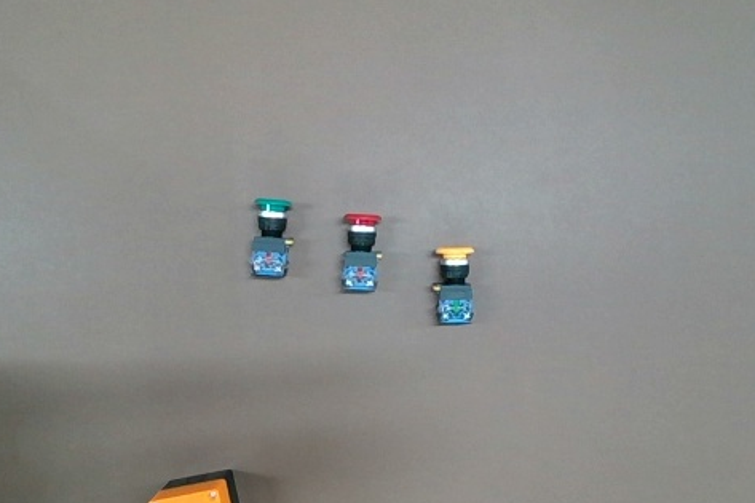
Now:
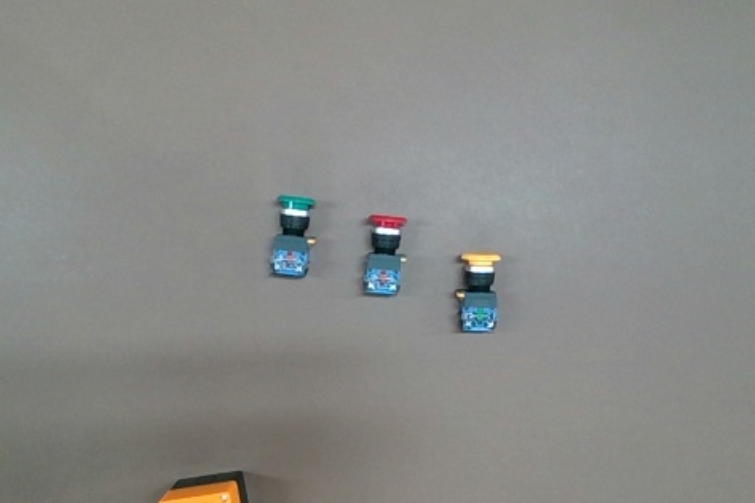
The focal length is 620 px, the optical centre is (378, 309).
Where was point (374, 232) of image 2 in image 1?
[350, 230]
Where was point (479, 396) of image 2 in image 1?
[460, 387]
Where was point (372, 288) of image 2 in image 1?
[350, 285]
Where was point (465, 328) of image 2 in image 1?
[442, 320]
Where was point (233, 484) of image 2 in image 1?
[222, 482]
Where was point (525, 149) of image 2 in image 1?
[494, 144]
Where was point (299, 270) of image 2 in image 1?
[278, 271]
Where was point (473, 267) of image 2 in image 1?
[447, 260]
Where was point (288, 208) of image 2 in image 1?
[265, 210]
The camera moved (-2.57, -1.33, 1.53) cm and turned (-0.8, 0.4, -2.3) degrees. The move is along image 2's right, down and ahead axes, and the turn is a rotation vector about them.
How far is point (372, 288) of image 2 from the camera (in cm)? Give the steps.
Same point in image 1: (350, 285)
Lens distortion: small
Corrected for the turn = (350, 285) rotated by (0.8, -0.4, 2.3) degrees = (347, 275)
Shift in x = 347 - 372 = -25 px
Pixels from centre = 347 - 378 = -31 px
Depth = (focal length · move right - pixels from centre · move ahead) / shift = (620 · (-2.57) - (-31) · 1.53) / (-25) = (-1593.4 - (-47.43)) / (-25) = -1545.97 / (-25) = 61.8 cm
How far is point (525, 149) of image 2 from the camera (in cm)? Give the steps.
Same point in image 1: (494, 144)
Lens distortion: small
Corrected for the turn = (494, 144) rotated by (0.8, -0.4, 2.3) degrees = (497, 140)
Shift in x = 497 - 525 = -28 px
Pixels from centre = 497 - 378 = 119 px
Depth = (focal length · move right - pixels from centre · move ahead) / shift = (620 · (-2.57) - 119 · 1.53) / (-28) = (-1593.4 - 182.07) / (-28) = -1775.47 / (-28) = 63.4 cm
